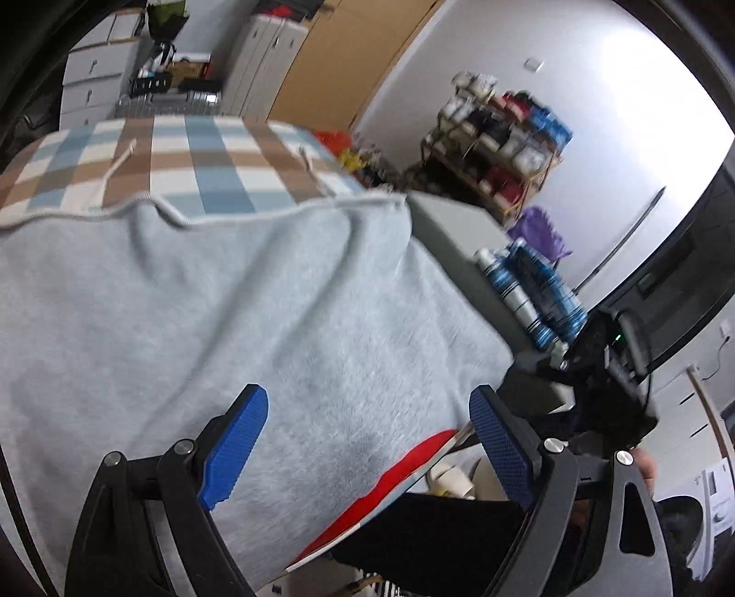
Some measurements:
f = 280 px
Question: Guess how far the light grey fleece garment at pixel (221,303) is from the lens. Use centimeters. Use a full sentence.
Answer: The light grey fleece garment at pixel (221,303) is at a depth of 19.6 centimetres.

Question: Estimate how far the light grey fleece garment at pixel (221,303) lies from the cluttered wooden shelf at pixel (496,138) in the physical scene. Use centimeters. Use a full sentence.
Answer: The segment joining the cluttered wooden shelf at pixel (496,138) and the light grey fleece garment at pixel (221,303) has a length of 147.9 centimetres.

Question: Where along the depth axis is the cluttered wooden shelf at pixel (496,138), counting from the camera, in centimeters? Use a full sentence.
Answer: The picture puts the cluttered wooden shelf at pixel (496,138) at a depth of 111.4 centimetres.

